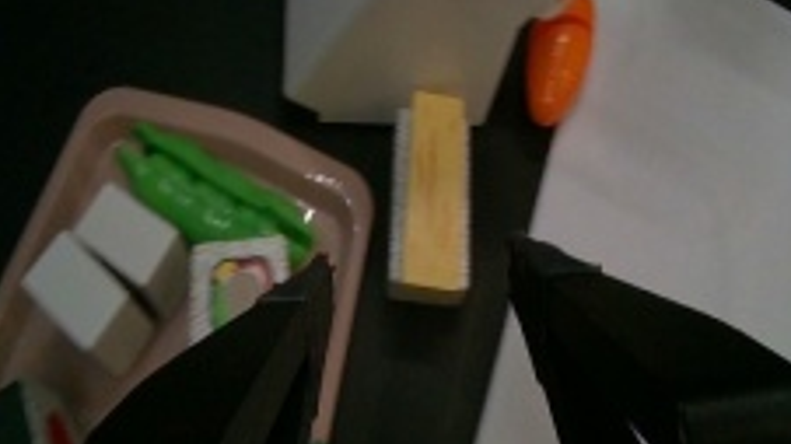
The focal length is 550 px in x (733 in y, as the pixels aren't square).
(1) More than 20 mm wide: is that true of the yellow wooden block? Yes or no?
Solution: yes
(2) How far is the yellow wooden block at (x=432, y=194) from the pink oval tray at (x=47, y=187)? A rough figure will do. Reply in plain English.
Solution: About 181 mm apart.
